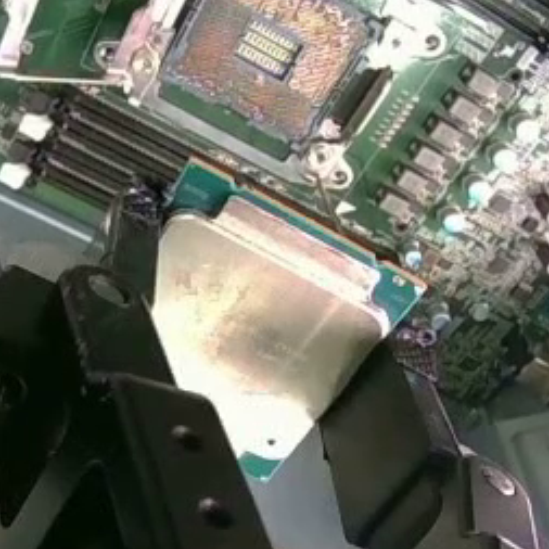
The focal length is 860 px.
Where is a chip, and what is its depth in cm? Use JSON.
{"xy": [267, 46], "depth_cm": 28.7}
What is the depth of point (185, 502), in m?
0.080
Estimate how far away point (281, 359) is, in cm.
15.4
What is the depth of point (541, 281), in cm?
33.9
